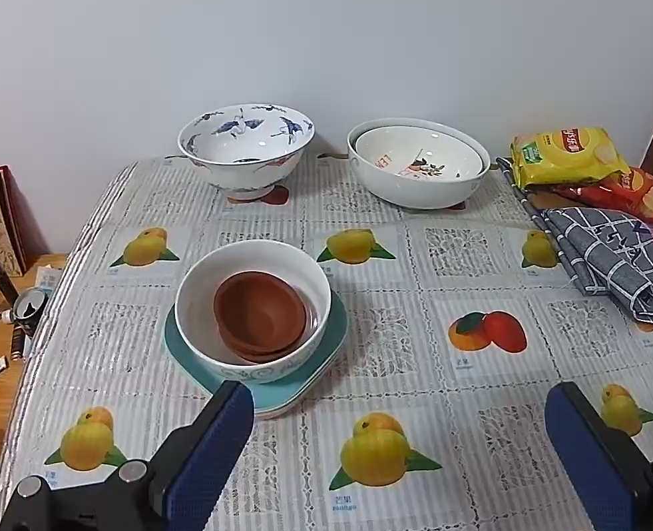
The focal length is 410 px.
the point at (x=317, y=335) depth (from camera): 11.4 in.
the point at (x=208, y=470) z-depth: 3.3 in.
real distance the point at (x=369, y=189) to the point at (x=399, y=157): 4.6 in.
